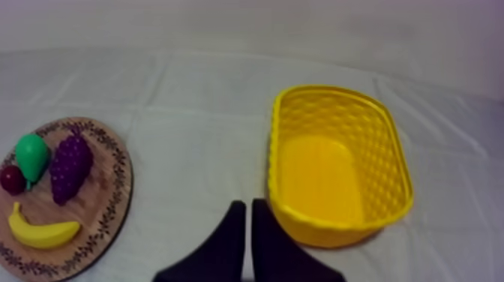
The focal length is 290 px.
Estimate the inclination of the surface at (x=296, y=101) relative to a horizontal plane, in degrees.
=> 86
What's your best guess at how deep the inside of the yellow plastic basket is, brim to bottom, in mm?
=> 107
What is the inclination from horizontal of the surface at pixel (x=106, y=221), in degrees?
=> 7
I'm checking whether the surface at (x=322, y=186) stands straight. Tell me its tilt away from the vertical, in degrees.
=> 90
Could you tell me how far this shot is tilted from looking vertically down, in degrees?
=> 37
